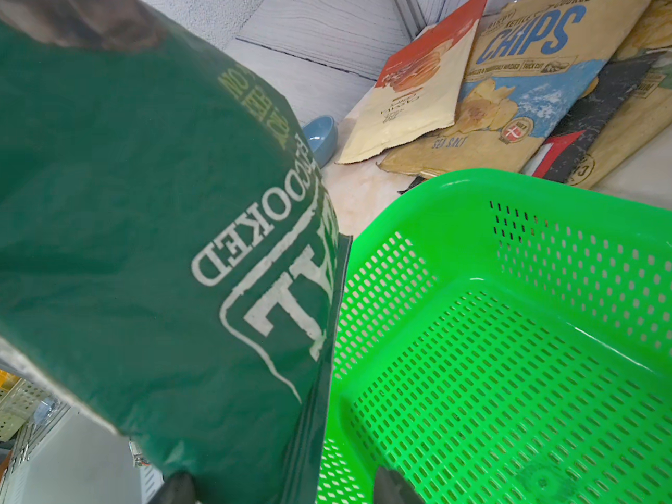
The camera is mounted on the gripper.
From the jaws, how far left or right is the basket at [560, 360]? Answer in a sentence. Measured sideways from the fingers, the position of the basket at [560, 360] is 7.7 inches right.
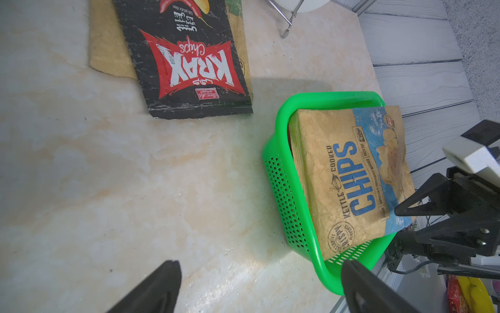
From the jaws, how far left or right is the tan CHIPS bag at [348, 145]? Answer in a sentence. Measured sideways from the fingers, the position of the tan CHIPS bag at [348, 145] is 5.8 inches right.
